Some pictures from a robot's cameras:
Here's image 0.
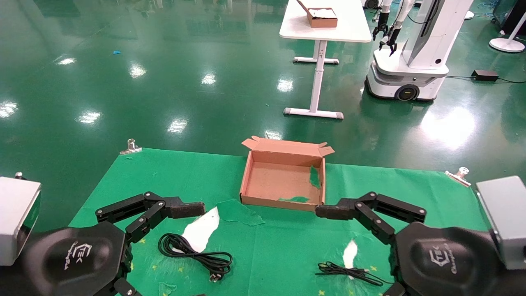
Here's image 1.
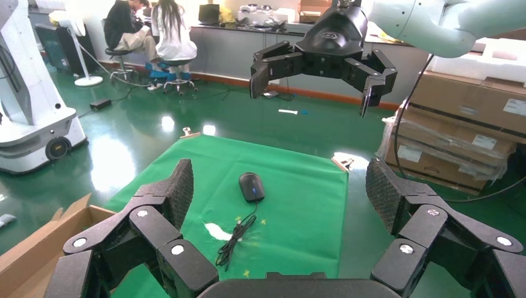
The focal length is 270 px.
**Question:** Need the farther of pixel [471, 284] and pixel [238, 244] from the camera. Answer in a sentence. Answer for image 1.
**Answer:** Between pixel [471, 284] and pixel [238, 244], the one lying at greater depth is pixel [238, 244].

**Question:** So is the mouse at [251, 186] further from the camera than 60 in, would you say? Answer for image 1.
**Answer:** no

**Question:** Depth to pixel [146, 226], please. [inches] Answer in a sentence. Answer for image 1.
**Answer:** The distance between the camera and pixel [146, 226] comes out to 3.8 in.

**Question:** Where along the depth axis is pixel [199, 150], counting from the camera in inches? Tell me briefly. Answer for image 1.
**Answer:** The camera is separated from pixel [199, 150] by 35.9 in.

